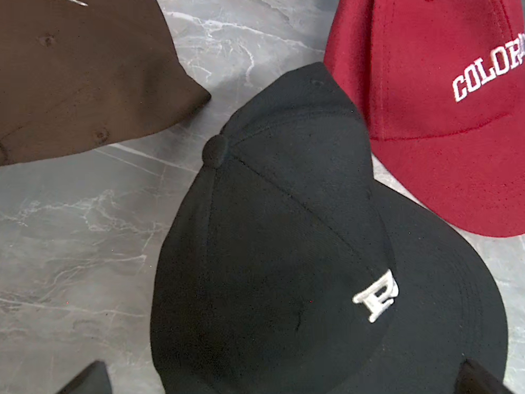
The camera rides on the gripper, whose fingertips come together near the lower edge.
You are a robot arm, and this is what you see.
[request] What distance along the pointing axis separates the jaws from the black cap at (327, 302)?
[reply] 2.5 inches.
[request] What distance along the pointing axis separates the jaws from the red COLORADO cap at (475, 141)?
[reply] 7.0 inches.
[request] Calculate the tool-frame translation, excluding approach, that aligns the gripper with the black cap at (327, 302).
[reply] Move the gripper 0.7 inches to the right and 1.4 inches down.
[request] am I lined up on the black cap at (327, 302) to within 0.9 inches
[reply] No
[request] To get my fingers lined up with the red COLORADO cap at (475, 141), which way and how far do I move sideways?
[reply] My estimate is 5.4 inches to the right.
